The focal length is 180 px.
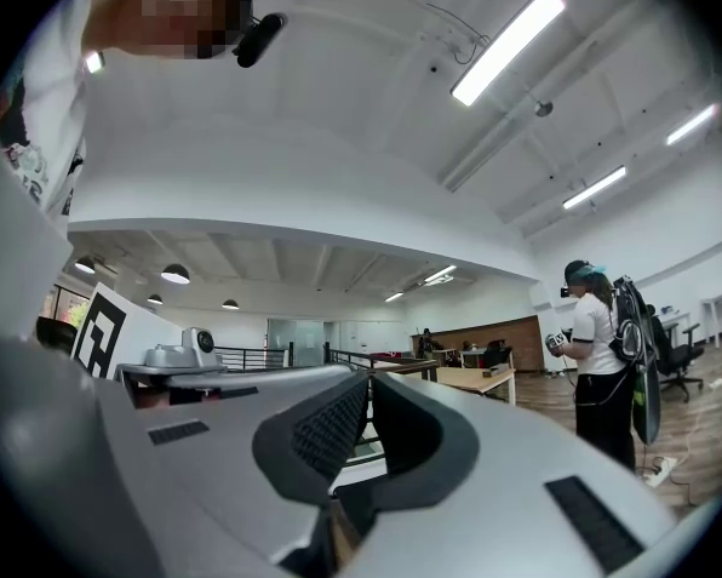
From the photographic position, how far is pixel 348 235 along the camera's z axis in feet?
5.30

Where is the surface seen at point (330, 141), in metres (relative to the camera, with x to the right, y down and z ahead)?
(-0.410, -1.861, 1.924)

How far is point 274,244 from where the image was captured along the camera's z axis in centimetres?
431.1

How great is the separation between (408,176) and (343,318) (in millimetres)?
5783

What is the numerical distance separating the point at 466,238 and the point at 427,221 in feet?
2.34

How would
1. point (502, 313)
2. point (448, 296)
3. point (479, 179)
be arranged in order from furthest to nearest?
point (448, 296) > point (502, 313) > point (479, 179)

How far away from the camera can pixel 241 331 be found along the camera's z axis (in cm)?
597.1

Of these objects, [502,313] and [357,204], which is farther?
[502,313]

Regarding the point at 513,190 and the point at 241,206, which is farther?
the point at 513,190

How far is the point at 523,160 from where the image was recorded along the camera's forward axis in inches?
69.62

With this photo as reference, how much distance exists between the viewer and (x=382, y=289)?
284.58 inches

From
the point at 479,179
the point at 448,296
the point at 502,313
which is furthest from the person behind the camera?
the point at 448,296

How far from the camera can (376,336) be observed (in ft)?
23.14

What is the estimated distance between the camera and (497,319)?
4.14 metres

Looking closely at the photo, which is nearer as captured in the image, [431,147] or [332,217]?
[332,217]

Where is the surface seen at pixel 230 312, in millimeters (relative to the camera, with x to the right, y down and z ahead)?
(-4769, 857, 5960)

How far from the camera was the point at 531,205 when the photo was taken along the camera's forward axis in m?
2.38

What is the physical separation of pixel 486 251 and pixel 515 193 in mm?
1401

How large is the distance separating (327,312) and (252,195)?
5911 mm

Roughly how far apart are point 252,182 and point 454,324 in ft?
20.25

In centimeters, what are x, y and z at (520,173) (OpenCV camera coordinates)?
(249.0, -181.3, 199.7)

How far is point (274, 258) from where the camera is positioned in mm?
5030

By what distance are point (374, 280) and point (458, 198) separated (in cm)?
420.6
